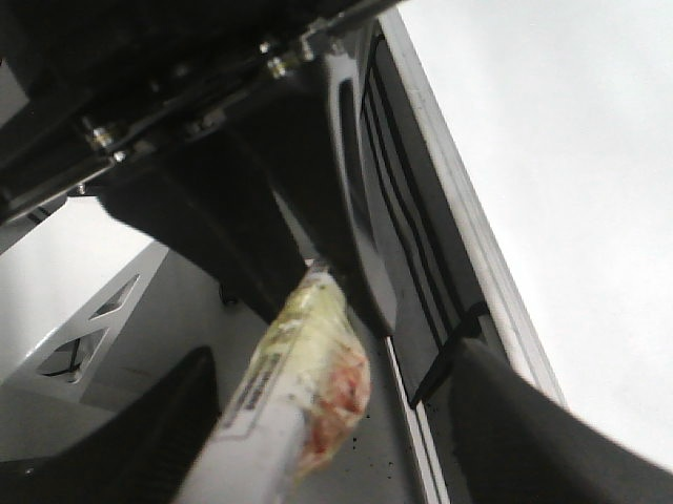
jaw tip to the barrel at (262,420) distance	44 millimetres.
